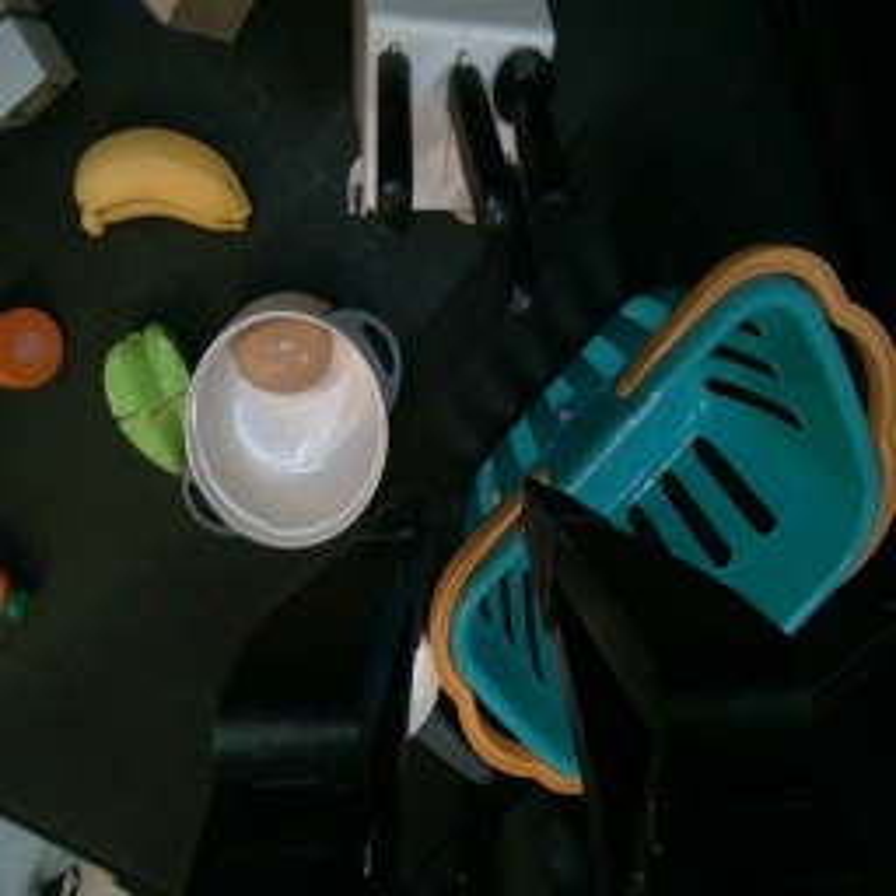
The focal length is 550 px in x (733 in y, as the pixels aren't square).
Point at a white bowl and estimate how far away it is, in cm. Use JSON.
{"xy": [292, 432], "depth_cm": 37.9}
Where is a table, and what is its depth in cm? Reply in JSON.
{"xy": [106, 600], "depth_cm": 40.2}
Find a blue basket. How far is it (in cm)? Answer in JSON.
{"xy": [719, 474], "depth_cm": 39.9}
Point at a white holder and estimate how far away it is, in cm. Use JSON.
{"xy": [428, 82], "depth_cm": 20.2}
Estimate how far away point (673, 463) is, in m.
0.437
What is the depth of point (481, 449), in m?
0.411
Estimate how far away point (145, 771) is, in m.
0.470
